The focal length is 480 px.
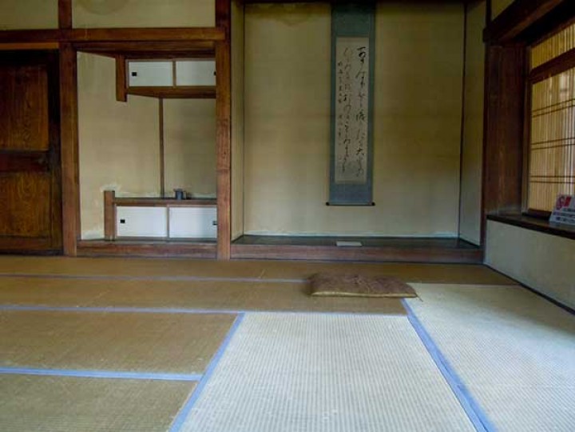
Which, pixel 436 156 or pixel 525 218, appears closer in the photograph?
pixel 525 218

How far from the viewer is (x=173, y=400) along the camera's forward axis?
1.84 metres

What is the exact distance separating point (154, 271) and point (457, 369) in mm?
2904

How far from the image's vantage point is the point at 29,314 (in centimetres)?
296

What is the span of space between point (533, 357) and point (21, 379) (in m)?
2.32

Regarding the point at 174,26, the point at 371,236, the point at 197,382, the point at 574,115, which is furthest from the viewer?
the point at 371,236

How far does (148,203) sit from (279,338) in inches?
134

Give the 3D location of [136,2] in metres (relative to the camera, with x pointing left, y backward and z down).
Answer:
(1.57, -5.02, -2.21)

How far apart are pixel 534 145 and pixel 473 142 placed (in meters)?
0.88

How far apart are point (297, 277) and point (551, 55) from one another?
284 cm

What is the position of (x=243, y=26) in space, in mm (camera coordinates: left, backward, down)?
(520, -5785, -2257)

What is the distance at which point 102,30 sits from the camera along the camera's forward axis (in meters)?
5.00

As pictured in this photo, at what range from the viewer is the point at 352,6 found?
5.70 meters

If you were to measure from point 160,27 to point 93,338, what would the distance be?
356 centimetres

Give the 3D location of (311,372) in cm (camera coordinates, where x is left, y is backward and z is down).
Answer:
(-11, -212, 68)

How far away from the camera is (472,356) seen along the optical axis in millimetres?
2311

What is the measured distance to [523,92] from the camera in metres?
4.55

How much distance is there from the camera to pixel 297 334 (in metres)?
2.63

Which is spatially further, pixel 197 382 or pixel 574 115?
pixel 574 115

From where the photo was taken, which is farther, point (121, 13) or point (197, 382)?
point (121, 13)

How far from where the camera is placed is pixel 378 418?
1.72 meters

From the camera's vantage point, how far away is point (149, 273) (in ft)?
13.9

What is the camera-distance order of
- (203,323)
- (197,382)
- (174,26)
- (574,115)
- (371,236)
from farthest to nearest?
(371,236) > (174,26) > (574,115) > (203,323) > (197,382)
